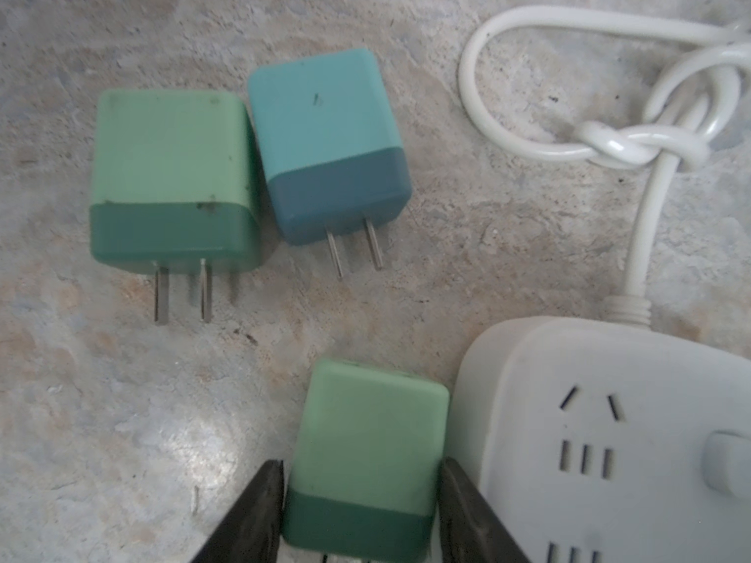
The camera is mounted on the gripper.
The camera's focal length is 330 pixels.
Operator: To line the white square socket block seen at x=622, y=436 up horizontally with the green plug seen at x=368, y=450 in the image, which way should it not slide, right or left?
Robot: right
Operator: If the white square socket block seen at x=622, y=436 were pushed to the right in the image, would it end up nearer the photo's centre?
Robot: no
